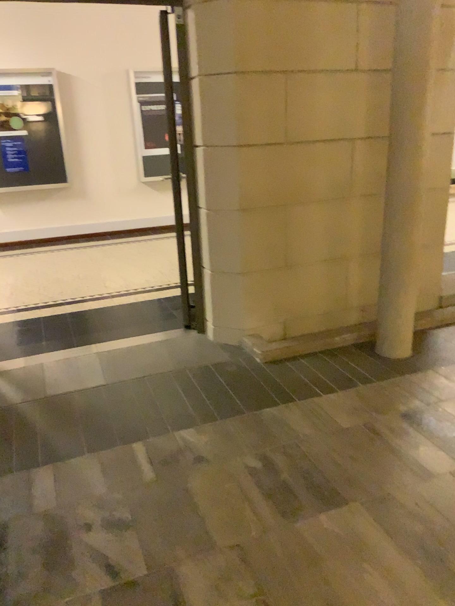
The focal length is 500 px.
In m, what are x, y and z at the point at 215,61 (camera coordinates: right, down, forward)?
(-0.06, -1.36, 2.90)

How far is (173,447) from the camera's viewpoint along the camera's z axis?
2.36m

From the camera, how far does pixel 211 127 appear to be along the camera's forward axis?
10.0ft

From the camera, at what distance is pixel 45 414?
266 cm

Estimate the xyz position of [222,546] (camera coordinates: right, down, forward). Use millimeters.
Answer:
(-13, 898, 1799)

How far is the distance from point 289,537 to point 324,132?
7.84 ft

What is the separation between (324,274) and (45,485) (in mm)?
2223

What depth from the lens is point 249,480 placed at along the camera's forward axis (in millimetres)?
2127

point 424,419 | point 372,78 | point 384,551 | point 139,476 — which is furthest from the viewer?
point 372,78

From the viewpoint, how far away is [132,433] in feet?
8.13

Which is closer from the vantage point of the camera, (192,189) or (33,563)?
(33,563)

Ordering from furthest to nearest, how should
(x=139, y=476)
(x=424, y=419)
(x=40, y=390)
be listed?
(x=40, y=390) > (x=424, y=419) > (x=139, y=476)

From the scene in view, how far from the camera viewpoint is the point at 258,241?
10.7 ft

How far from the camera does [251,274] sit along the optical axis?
331cm

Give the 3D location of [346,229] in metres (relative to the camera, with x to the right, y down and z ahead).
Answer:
(0.83, -0.46, 3.47)

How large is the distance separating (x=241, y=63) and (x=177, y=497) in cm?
233

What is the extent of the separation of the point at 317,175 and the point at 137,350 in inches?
65.6

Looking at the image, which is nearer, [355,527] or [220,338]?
[355,527]

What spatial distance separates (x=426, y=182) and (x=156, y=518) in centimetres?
228

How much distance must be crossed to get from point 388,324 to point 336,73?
5.20 ft

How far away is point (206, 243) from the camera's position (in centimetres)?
331

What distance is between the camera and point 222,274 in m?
3.32

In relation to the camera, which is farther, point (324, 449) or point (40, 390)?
point (40, 390)
